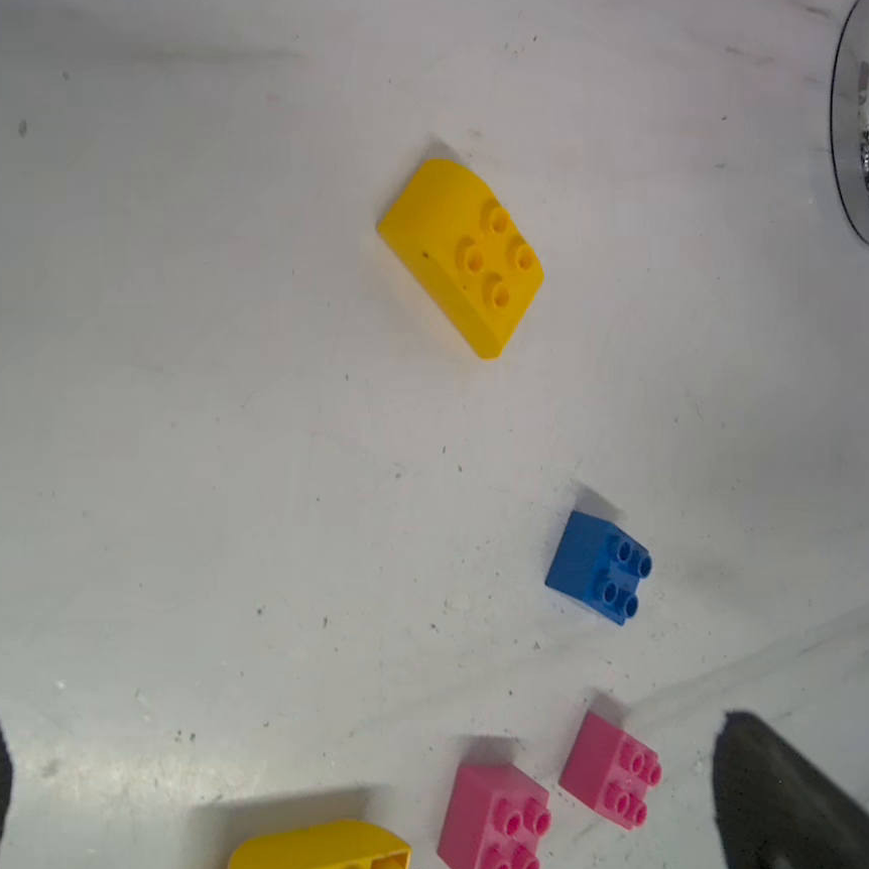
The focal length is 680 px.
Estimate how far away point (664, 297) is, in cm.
32.0
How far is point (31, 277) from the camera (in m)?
0.17
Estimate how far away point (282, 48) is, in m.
0.20
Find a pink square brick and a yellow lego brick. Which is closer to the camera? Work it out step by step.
Pink square brick: at (610, 774), depth ≈ 28.6 cm
Yellow lego brick: at (449, 228), depth ≈ 22.2 cm
Comparison: 22.2 < 28.6
Answer: yellow lego brick
